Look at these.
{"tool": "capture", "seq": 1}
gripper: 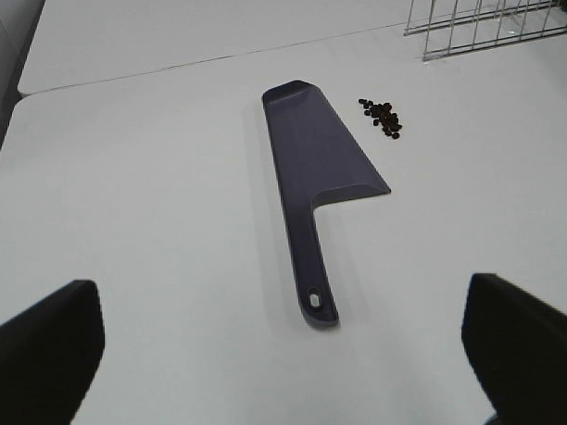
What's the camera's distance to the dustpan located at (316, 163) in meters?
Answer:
0.526
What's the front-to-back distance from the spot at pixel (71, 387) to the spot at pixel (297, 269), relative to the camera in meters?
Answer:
0.327
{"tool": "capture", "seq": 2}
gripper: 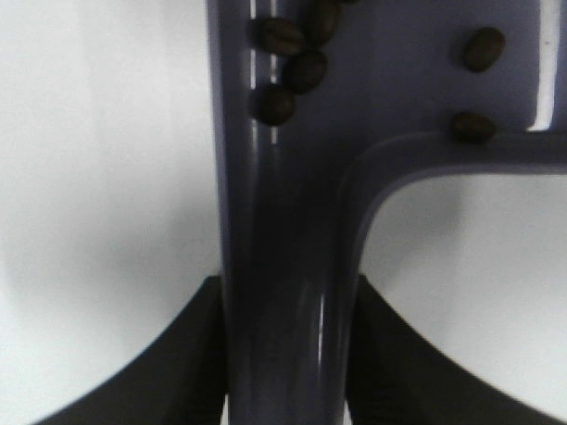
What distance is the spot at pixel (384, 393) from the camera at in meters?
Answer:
0.080
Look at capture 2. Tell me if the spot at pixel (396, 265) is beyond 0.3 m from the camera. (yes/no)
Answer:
No.
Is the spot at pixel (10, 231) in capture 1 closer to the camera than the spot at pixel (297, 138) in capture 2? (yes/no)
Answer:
No.
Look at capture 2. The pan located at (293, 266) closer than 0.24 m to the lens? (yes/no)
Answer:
Yes.
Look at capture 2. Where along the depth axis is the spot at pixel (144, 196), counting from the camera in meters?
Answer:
0.130
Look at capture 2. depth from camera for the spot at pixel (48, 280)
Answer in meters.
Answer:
0.141
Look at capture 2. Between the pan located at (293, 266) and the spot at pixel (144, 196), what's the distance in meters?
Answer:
0.047
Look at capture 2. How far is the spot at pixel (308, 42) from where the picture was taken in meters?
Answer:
0.107
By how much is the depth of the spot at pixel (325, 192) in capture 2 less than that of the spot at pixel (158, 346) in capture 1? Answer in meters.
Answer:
0.280
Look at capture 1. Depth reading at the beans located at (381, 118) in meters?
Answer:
0.574
